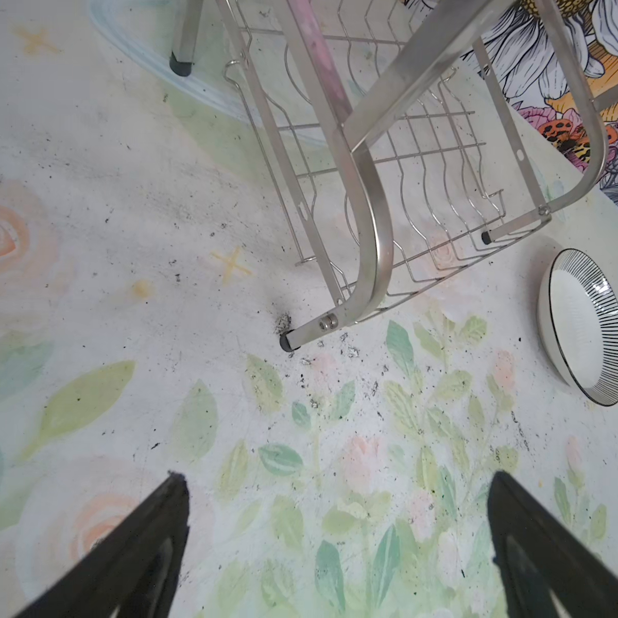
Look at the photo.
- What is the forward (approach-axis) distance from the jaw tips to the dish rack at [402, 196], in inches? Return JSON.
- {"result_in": 12.8}
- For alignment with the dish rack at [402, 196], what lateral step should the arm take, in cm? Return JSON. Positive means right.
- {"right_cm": 6.6}
